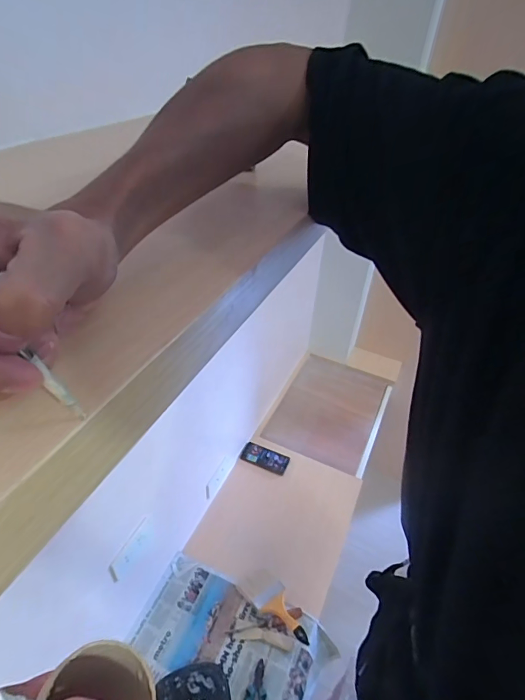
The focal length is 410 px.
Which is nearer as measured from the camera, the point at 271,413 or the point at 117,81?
the point at 117,81

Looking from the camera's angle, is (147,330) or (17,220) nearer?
(17,220)

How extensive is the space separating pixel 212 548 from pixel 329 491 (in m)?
0.42

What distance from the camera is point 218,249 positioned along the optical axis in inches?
11.43

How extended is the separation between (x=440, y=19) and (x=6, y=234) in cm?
130.1

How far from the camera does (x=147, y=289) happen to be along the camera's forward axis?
0.794 ft

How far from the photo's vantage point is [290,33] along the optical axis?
124.5 centimetres

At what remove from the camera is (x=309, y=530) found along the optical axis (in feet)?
4.36

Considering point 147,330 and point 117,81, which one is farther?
point 117,81

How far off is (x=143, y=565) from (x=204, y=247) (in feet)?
3.59

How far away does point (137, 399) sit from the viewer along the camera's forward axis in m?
0.20

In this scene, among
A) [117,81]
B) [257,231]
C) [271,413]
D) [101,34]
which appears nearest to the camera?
[257,231]

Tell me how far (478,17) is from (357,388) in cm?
121.1

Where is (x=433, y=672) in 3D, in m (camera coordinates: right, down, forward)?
(0.128, 0.241, 0.305)

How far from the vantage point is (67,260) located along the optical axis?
13.4 cm

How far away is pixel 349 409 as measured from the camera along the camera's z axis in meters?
1.57

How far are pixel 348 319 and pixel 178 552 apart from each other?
1.05m

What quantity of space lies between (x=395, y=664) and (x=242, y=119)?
521mm

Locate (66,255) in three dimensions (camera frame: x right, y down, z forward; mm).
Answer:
(-64, -31, 134)

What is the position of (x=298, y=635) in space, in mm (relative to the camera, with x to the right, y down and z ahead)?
(84, 672, 960)

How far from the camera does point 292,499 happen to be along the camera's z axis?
134.8 cm

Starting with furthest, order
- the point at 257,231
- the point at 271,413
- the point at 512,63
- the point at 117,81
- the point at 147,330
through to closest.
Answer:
1. the point at 271,413
2. the point at 512,63
3. the point at 117,81
4. the point at 257,231
5. the point at 147,330

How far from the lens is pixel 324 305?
1.64 metres
